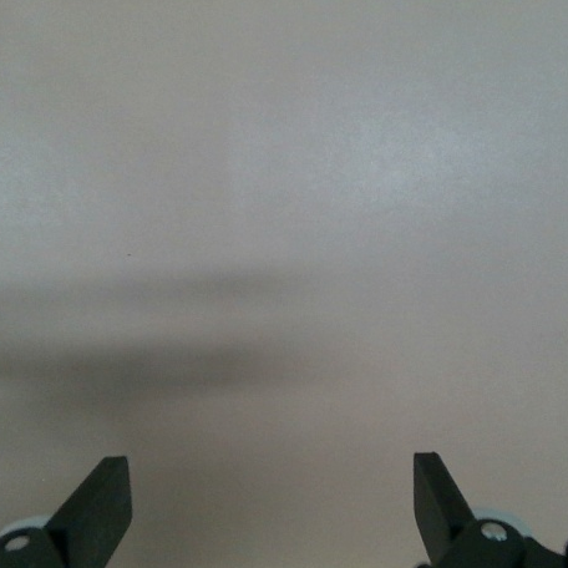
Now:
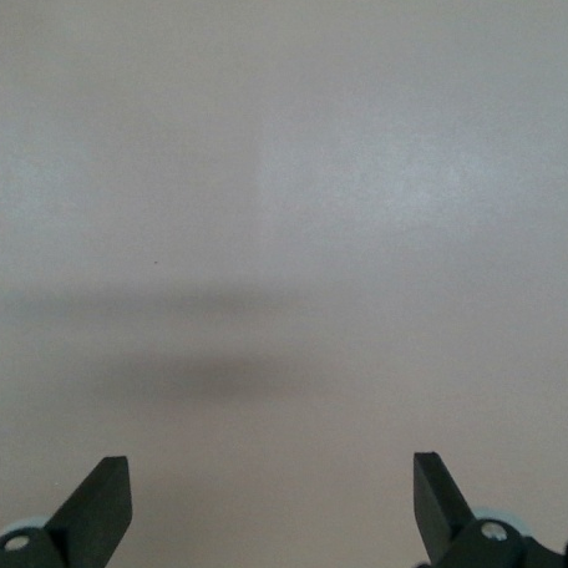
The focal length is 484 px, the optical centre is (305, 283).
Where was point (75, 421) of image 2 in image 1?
[57, 418]
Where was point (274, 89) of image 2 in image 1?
[240, 70]
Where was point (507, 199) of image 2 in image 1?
[484, 175]
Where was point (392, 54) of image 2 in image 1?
[361, 29]
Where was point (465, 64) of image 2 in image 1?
[436, 36]
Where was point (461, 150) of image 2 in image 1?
[435, 126]
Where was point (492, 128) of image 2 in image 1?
[466, 102]
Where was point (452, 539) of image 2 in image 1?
on the gripper
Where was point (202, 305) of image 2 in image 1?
[178, 296]
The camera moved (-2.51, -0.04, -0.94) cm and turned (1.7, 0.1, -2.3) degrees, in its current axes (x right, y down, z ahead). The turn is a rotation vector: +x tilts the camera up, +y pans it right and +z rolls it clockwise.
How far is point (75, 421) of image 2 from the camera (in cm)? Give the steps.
Match in image 1: (57, 418)
Lens distortion: small
Without the rotation = (57, 418) rotated by (-1.7, -0.1, 2.3) degrees = (48, 424)
Shift in x = 48 - 75 = -27 px
Pixels from centre = 48 - 305 = -257 px
Depth = (focal length · move right - pixels from centre · move ahead) / shift = (484 · (-2.51) - (-257) · (-0.94)) / (-27) = (-1214.84 - 241.58) / (-27) = -1456.42 / (-27) = 53.9 cm
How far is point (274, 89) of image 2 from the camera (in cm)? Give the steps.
Match in image 1: (240, 70)
Lens distortion: small
Without the rotation = (240, 70) rotated by (-1.7, -0.1, 2.3) degrees = (248, 84)
Shift in x = 248 - 274 = -26 px
Pixels from centre = 248 - 305 = -57 px
Depth = (focal length · move right - pixels from centre · move ahead) / shift = (484 · (-2.51) - (-57) · (-0.94)) / (-26) = (-1214.84 - 53.58) / (-26) = -1268.42 / (-26) = 48.8 cm
